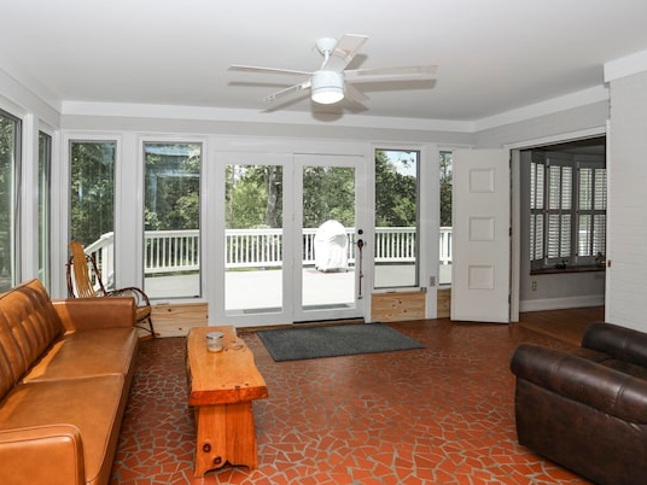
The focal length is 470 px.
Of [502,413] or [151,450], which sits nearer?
[151,450]

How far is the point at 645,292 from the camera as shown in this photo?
149 inches

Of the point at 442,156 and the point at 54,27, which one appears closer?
the point at 54,27

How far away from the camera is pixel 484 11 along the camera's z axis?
2.84 m

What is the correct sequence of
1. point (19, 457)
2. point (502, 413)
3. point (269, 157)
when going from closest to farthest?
point (19, 457)
point (502, 413)
point (269, 157)

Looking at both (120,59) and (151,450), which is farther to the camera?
(120,59)

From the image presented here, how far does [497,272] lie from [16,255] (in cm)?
513

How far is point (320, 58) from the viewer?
3638 millimetres

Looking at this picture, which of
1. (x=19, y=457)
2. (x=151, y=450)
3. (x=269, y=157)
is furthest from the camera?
(x=269, y=157)

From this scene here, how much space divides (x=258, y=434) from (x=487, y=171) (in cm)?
436

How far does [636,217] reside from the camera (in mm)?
3849

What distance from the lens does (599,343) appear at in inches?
121

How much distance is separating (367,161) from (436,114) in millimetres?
986

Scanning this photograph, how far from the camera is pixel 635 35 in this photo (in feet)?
10.9

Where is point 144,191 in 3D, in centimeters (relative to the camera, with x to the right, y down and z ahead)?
(-199, -57, 517)

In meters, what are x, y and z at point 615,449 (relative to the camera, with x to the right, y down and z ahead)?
(1.32, 0.94, 2.20)

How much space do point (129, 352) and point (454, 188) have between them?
14.3ft

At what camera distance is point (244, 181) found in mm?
5492

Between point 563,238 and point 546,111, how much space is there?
8.70ft

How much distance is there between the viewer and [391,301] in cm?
601

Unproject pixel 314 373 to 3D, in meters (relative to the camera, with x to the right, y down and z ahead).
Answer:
(-0.08, 1.10, 3.99)

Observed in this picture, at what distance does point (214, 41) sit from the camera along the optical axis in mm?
3295

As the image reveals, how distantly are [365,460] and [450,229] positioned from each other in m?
4.16
